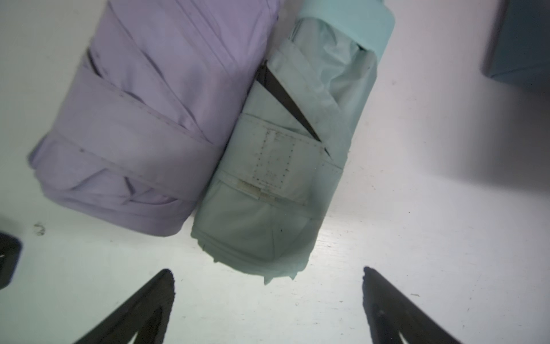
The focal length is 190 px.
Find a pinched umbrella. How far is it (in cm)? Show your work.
Location: (262, 209)
Edge pixels: (243, 108), (348, 150)
Size in the image = sqrt((348 - 243)^2 + (150 - 108)^2) = 113 px
True size ≈ 6.0 cm
Distance from the camera = focal length * true size / size in the image = 190 * 6.0 / 113 = 10.1 cm
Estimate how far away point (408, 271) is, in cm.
17.3
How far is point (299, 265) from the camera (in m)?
0.117
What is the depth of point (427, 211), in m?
0.164
